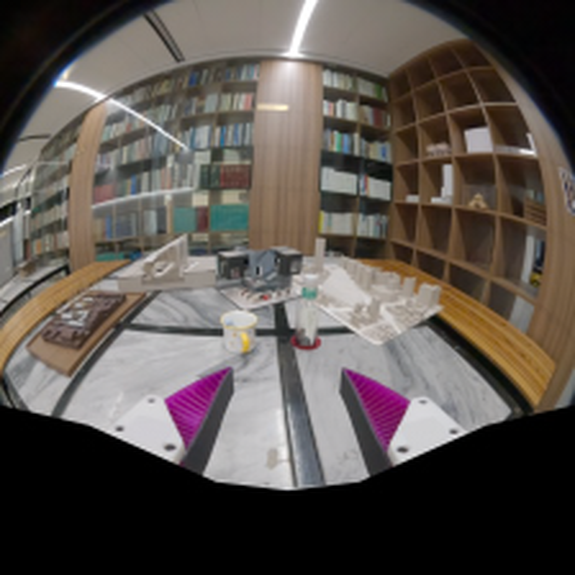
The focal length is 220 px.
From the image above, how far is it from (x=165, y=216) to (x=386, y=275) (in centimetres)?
235.6

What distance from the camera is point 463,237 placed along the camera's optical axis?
1549 mm

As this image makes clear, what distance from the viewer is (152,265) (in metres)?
0.958

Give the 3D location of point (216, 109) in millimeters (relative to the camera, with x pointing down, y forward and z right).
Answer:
(-2022, 1837, -808)

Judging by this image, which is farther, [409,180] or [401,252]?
[401,252]

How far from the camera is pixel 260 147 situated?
6.853ft

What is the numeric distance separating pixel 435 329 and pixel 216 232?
7.372 feet

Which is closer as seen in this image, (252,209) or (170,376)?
(170,376)

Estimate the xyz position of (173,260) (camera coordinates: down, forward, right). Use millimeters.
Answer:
(-132, 1018, -574)

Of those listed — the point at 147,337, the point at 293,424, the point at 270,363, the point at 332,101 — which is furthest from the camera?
the point at 332,101

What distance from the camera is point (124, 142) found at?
1778mm

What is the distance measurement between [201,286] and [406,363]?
938mm

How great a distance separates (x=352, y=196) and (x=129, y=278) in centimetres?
246.0

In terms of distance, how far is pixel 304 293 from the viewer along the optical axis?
1.910 ft

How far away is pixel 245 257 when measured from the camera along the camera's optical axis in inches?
36.03

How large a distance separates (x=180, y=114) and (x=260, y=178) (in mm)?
1363

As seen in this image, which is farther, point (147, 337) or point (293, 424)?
point (147, 337)

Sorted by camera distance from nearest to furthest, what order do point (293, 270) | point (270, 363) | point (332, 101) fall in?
point (270, 363) < point (293, 270) < point (332, 101)

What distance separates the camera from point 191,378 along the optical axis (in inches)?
18.75

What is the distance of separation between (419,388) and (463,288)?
6.565 feet

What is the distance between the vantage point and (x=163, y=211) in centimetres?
220.5

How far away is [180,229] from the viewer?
2.315m

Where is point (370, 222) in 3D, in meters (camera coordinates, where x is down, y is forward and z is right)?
(-0.792, 2.542, 1.015)
